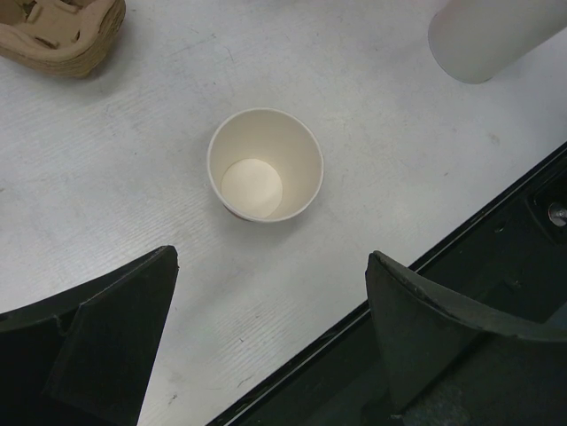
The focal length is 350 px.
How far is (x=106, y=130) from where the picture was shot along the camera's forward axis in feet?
1.060

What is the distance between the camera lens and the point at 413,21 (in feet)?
1.377

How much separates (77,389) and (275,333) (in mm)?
264

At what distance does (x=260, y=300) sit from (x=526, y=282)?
1.027ft

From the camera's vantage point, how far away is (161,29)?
1.144ft

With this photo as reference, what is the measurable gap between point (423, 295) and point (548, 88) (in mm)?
512

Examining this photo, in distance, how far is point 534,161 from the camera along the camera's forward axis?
16.92 inches

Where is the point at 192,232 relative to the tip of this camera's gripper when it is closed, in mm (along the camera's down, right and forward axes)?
(-2, -78, 177)

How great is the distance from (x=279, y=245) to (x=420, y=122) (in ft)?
0.722

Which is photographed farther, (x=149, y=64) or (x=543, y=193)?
(x=543, y=193)

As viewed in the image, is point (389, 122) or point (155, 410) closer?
point (155, 410)

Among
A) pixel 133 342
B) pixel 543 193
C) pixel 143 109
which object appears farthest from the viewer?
pixel 543 193

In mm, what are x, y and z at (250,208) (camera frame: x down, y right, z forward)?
(-9, -31, 342)

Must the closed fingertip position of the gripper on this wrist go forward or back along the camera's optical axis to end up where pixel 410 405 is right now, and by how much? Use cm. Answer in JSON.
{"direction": "back", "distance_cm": 5.3}

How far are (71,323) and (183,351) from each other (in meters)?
0.256

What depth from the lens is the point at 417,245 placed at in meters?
0.377

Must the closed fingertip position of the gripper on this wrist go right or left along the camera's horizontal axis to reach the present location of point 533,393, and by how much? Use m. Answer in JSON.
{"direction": "right", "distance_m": 0.044}

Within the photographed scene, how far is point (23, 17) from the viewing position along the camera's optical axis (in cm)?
29.5

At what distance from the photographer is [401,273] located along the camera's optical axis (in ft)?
0.365

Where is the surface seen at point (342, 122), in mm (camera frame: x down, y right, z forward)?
(-102, 66, 378)

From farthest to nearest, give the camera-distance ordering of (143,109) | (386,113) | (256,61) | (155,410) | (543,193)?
(543,193), (386,113), (256,61), (143,109), (155,410)

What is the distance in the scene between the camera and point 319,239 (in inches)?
13.91

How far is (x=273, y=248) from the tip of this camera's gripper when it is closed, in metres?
0.193

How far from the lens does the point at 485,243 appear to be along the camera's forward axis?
39.8cm

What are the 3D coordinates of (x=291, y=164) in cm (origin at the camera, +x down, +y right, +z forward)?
(-4.8, 0.9, 32.1)

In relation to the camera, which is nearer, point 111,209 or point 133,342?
point 133,342

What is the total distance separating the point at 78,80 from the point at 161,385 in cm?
28.9
